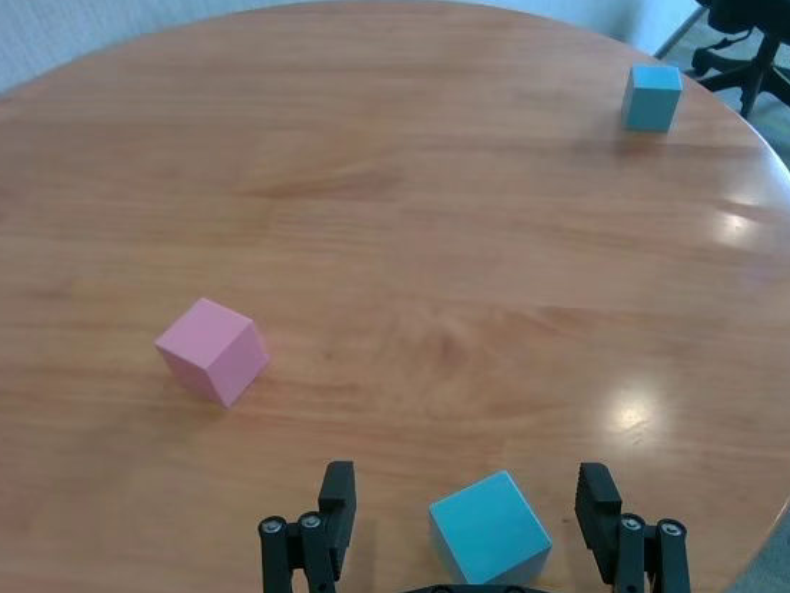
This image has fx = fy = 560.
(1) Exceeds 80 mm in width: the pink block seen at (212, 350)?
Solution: no
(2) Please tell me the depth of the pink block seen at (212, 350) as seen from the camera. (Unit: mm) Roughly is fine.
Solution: 232 mm
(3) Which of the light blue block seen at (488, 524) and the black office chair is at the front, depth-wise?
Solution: the light blue block
